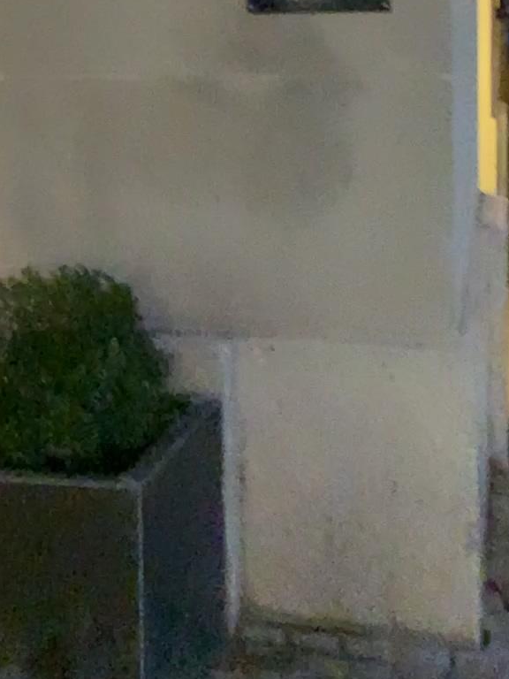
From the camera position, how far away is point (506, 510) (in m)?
3.49

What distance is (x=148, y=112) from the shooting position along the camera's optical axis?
2.74 meters

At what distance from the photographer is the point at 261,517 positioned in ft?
9.47

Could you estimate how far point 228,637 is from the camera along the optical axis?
2811 millimetres

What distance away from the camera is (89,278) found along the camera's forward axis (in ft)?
8.61

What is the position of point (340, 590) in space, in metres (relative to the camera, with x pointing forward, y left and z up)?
(2.90, -0.17, -0.49)

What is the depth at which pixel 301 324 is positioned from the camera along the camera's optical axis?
109 inches

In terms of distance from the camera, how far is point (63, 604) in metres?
2.34

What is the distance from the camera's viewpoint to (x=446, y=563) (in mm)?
2823

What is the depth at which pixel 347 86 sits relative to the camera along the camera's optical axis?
262cm
